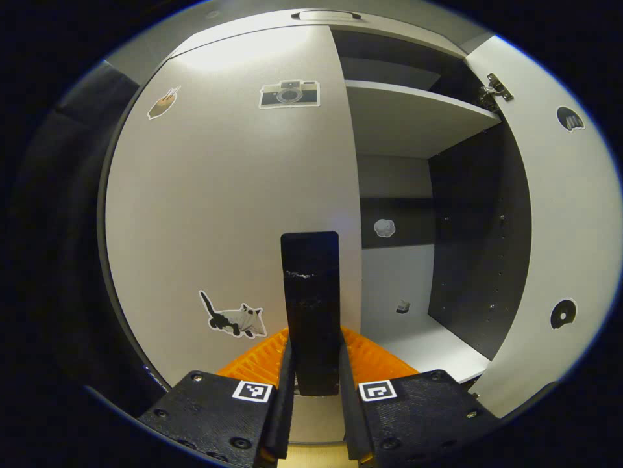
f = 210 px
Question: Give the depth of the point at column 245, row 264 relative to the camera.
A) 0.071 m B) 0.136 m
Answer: B

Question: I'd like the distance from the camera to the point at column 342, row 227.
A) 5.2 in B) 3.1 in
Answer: A

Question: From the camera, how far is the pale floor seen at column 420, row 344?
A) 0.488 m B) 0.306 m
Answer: B

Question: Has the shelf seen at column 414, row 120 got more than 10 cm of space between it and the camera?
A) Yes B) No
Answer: A

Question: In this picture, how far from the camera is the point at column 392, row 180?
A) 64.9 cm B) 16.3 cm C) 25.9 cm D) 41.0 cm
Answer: D

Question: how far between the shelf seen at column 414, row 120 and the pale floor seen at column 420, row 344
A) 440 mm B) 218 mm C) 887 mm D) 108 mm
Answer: A

